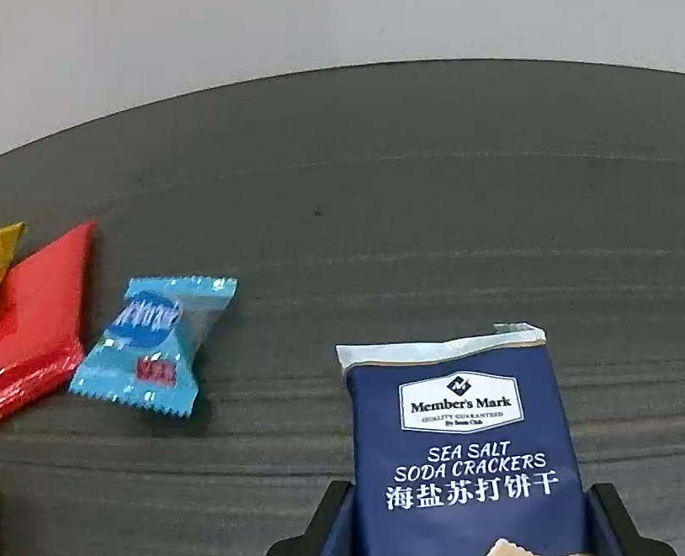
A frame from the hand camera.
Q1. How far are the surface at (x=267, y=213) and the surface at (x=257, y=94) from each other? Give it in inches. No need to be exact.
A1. 7 inches

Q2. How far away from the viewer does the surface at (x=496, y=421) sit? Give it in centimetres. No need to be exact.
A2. 11 centimetres

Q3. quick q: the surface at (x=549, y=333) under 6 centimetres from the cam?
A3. No

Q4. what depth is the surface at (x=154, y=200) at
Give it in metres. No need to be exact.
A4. 0.27 metres

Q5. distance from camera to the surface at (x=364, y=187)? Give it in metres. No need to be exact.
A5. 0.24 metres

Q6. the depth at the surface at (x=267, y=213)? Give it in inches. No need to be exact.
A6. 9 inches

